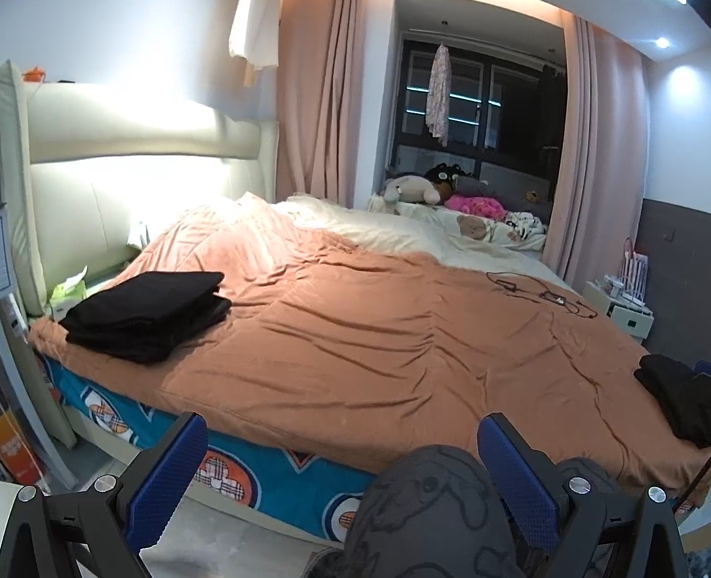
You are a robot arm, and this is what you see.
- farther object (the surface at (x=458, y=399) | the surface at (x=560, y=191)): The surface at (x=560, y=191)
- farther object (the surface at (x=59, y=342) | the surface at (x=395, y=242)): The surface at (x=395, y=242)
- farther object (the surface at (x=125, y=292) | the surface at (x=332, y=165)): The surface at (x=332, y=165)
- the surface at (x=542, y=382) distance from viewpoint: 0.547 metres
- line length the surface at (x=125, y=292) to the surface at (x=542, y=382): 0.821 metres
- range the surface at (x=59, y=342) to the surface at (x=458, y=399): 0.738 metres
